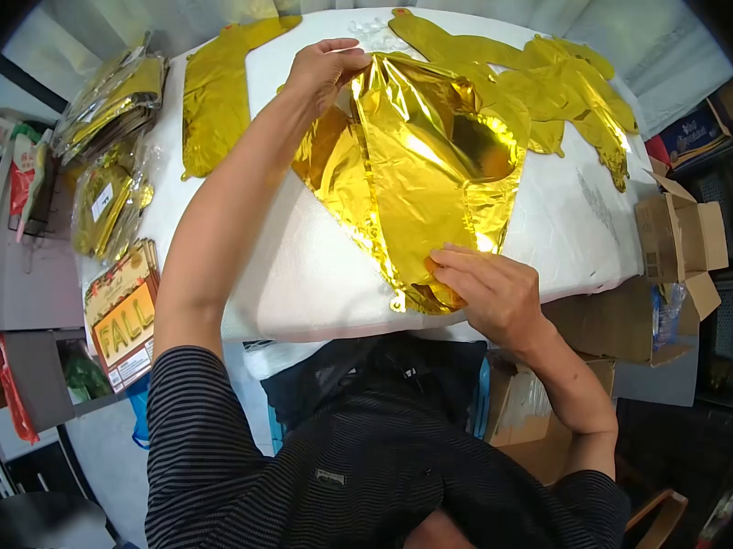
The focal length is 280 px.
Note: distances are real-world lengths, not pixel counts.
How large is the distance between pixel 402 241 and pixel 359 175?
106mm

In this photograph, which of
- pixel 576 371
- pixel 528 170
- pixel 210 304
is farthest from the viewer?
pixel 528 170

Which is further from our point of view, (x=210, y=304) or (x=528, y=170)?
(x=528, y=170)

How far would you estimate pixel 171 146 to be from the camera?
344 millimetres

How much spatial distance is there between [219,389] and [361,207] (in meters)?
0.25

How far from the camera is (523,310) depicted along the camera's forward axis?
0.23 meters

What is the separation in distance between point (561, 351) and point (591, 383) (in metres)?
0.08

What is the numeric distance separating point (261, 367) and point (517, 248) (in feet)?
1.61

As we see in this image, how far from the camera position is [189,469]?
0.403 ft

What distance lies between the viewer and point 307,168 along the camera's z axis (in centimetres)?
34.2

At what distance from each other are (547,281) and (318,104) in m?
0.37

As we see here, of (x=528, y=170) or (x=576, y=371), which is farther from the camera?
(x=528, y=170)

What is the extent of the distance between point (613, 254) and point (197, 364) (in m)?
0.58

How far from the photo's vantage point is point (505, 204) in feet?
1.13

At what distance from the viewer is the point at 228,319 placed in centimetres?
32.7

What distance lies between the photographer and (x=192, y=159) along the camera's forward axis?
340mm

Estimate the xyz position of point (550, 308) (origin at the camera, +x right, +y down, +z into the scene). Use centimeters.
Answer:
(58.7, 10.0, 75.5)

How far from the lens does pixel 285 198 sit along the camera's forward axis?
340 millimetres

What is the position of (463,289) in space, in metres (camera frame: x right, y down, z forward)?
(0.090, 0.013, 0.250)

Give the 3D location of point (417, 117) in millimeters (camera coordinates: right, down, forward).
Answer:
(65, -203, 319)

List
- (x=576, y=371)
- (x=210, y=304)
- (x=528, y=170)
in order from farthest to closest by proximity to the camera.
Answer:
(x=528, y=170)
(x=576, y=371)
(x=210, y=304)

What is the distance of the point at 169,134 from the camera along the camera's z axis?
348 mm
